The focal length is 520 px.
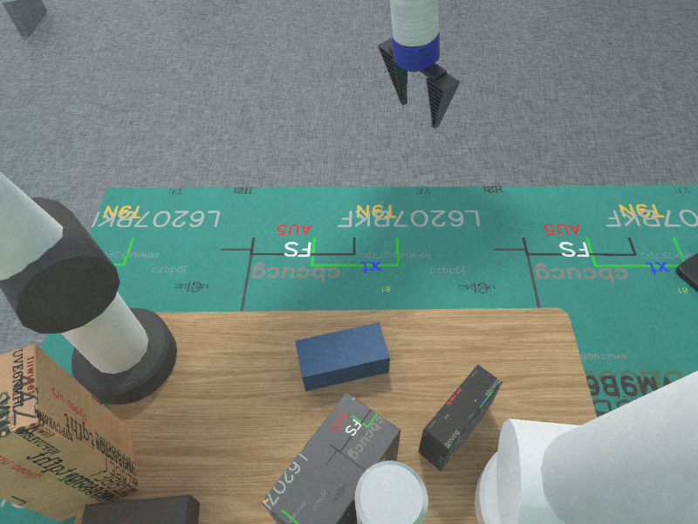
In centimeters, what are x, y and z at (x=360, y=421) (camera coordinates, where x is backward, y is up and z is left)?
(-46.1, -14.0, -1.0)

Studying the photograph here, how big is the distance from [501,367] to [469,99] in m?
1.786

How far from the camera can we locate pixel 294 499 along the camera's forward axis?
1.395ft

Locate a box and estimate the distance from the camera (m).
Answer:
[58,439], 0.383 m

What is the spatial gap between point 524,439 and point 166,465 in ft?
1.151

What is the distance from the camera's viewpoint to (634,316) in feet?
1.998

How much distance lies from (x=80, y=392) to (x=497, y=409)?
1.316 feet

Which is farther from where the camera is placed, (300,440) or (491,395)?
(300,440)

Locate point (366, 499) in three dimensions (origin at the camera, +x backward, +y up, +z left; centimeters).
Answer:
(-37.6, -17.0, -1.2)

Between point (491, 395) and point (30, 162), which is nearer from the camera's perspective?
point (491, 395)

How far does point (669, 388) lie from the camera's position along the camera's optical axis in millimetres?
230

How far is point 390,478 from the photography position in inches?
15.12

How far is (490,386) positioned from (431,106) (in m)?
0.348

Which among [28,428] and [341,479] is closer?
[28,428]

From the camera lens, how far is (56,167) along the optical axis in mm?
1993

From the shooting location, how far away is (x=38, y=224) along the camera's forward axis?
39.3 cm

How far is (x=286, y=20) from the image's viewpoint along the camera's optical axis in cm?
255.7

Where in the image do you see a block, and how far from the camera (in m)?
(342, 356), 0.550 m

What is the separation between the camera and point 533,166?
1.904 m
